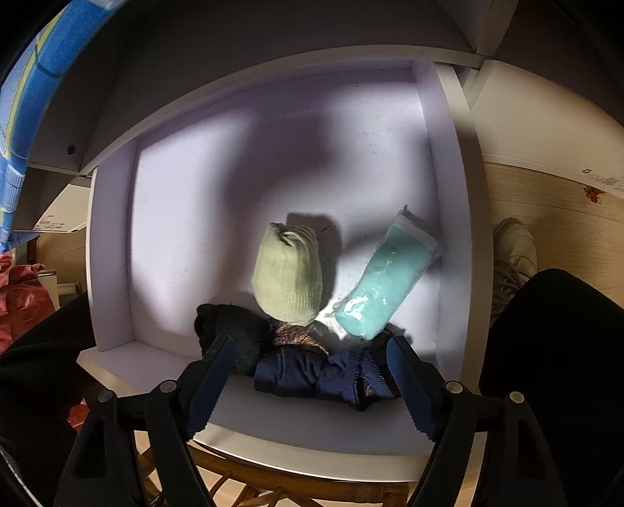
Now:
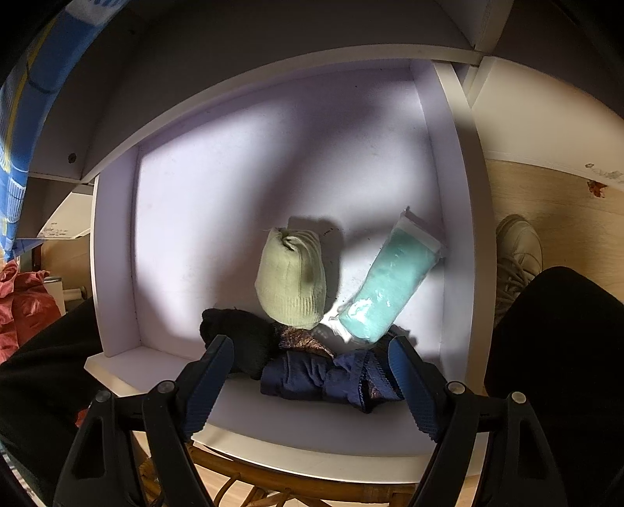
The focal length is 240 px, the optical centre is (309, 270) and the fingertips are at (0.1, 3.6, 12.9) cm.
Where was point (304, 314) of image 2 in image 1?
[300, 310]
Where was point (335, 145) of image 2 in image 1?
[335, 142]
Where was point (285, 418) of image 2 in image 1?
[278, 415]
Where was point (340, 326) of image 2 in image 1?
[336, 323]
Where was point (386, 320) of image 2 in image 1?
[382, 318]
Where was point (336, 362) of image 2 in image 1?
[331, 360]
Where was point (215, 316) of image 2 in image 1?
[210, 311]
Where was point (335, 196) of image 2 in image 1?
[333, 193]
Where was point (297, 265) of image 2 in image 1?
[294, 261]
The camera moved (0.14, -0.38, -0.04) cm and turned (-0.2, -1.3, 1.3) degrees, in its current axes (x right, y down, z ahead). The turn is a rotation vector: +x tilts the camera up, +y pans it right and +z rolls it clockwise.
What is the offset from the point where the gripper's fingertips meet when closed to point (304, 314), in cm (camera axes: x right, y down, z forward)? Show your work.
Same point in image 1: (300, 310)
Lens distortion: small
Corrected for the turn = (300, 310) rotated by (0.2, 1.3, -1.3) degrees = (306, 309)
Disparity in y = 309 − 314 = -5 px, too small to triangulate
Estimated depth ≈ 18.9 cm
Right of the camera = (x − centre x) × depth ÷ focal length = (304 − 309) × 18.9 ÷ 240 = -0.4 cm
Down from the camera = (y − centre y) × depth ÷ focal length = (314 − 270) × 18.9 ÷ 240 = 3.5 cm
From the fingertips = (right, down, depth) − fingertips = (-0.4, 3.5, 18.9) − (0.1, 3.6, 12.9) = (-0.5, -0.1, 6.0) cm
Is that point where the fingertips would close? no
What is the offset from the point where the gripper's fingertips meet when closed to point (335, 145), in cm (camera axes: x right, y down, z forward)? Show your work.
Same point in image 1: (335, 142)
Lens distortion: too large to triangulate
Estimated depth ≈ 20.6 cm
Right of the camera ≈ 2.5 cm
Down from the camera ≈ -12.0 cm
From the fingertips = (right, down, depth) − fingertips = (2.5, -12.0, 20.6) − (0.1, 3.6, 12.9) = (2.4, -15.6, 7.7) cm
Is that point where the fingertips would close? no
